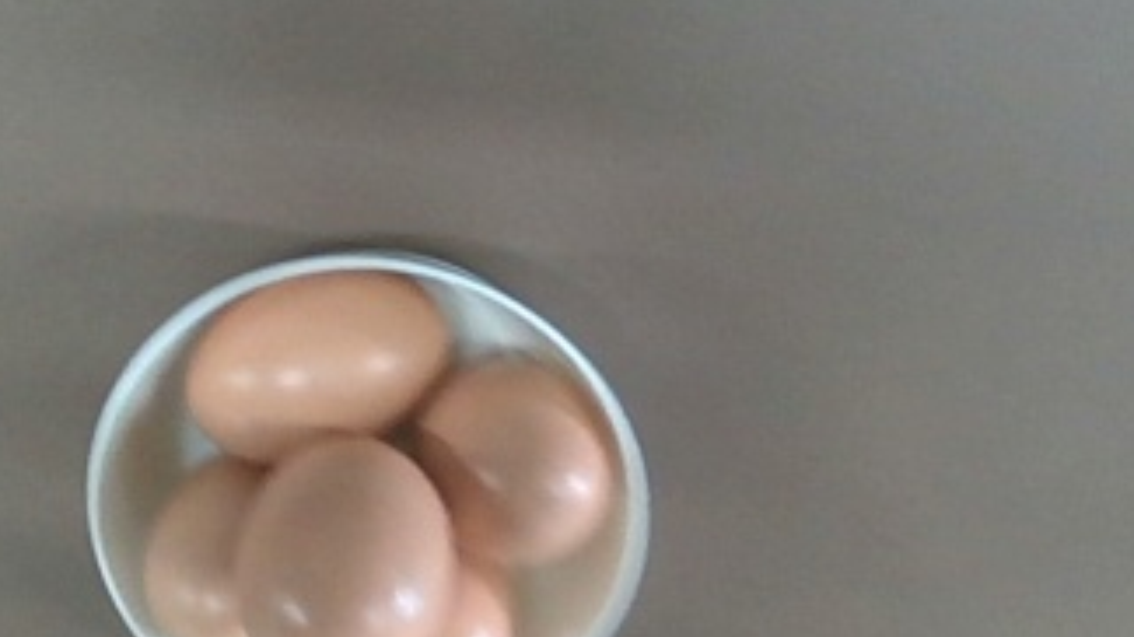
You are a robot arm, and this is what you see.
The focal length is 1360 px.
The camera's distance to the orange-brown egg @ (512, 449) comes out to 28.5 centimetres.
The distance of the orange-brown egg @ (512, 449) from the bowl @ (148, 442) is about 8.2 centimetres.
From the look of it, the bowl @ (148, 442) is 30.2 centimetres from the camera.
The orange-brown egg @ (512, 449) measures 3.5 centimetres across.
